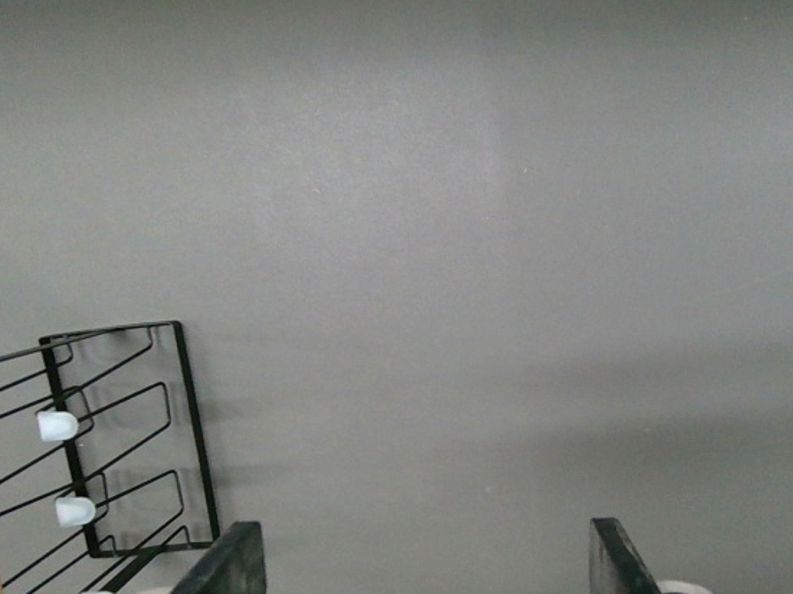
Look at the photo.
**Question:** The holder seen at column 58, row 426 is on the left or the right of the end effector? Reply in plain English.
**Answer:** Looks like left.

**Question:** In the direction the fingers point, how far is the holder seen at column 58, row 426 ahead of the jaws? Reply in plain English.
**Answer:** I'd say 21.2 cm.

